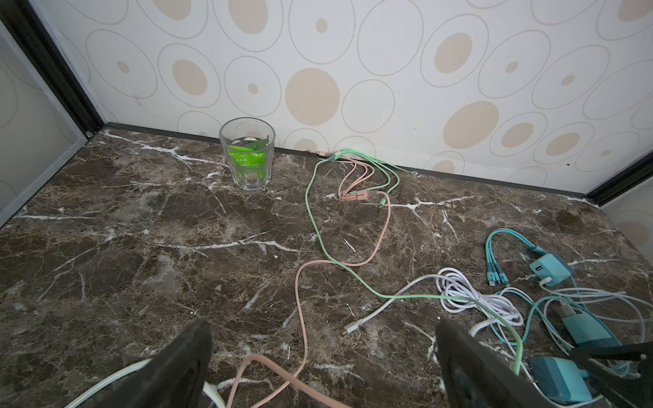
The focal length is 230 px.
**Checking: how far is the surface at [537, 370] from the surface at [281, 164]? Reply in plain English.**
The Euclidean distance from the surface at [537, 370] to the surface at [281, 164] measures 48.6 cm.

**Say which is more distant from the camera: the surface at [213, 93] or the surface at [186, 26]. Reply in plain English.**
Of the surface at [213, 93] and the surface at [186, 26], the one farther from the camera is the surface at [213, 93].

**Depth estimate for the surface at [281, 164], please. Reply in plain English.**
From the lens, the surface at [281, 164] is about 45.6 cm away.

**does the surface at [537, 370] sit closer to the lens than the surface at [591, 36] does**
Yes

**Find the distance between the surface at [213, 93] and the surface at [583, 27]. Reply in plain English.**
The Euclidean distance from the surface at [213, 93] to the surface at [583, 27] measures 62.0 cm.

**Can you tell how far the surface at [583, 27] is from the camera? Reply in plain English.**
Relative to the camera, the surface at [583, 27] sits at a depth of 35.2 cm.

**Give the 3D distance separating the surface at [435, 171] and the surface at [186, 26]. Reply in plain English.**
The distance of the surface at [435, 171] from the surface at [186, 26] is about 54.8 cm.

